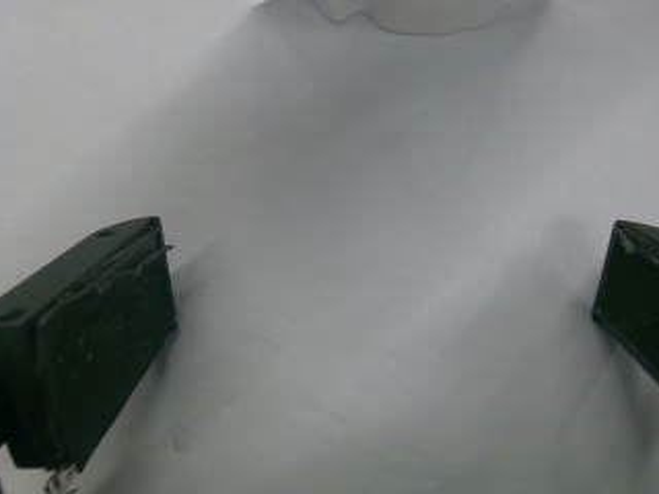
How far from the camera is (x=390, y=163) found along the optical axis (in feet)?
0.369

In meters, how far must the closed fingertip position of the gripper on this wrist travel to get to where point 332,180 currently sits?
0.024

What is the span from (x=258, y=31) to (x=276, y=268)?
0.247ft

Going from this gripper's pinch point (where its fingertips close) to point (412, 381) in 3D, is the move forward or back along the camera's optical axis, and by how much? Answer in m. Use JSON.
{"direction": "back", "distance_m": 0.020}

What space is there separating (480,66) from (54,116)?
0.384 feet

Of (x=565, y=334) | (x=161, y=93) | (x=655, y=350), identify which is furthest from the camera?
(x=161, y=93)

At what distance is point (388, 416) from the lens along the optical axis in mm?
88

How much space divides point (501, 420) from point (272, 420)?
4.5cm

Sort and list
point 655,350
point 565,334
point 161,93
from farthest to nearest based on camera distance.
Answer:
point 161,93 → point 565,334 → point 655,350

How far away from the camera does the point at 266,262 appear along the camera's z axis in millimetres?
103

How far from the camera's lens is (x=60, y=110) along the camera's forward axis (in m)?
0.122

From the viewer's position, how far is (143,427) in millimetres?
89

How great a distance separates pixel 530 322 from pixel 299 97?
0.267 ft

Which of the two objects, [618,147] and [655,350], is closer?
[655,350]

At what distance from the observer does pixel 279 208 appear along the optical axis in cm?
10.8

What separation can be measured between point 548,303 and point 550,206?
0.025m

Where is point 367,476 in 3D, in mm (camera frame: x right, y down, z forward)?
(7, 44, 84)

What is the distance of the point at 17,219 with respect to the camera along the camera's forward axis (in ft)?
0.360

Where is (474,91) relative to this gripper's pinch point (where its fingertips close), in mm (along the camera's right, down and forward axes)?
(24, -45, 10)

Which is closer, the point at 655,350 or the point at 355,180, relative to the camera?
the point at 655,350

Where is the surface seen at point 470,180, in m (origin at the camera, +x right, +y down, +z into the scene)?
(0.035, -0.017, 0.110)

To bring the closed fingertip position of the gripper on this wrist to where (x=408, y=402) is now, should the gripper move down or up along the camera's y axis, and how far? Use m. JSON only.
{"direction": "down", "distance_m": 0.029}

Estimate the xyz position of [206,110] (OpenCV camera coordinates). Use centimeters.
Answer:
(-3.2, -3.7, 12.1)

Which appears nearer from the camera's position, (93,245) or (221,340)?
(93,245)

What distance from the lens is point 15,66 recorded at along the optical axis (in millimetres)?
129

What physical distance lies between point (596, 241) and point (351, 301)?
2.36 inches

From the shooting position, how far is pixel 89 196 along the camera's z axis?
11.1 cm
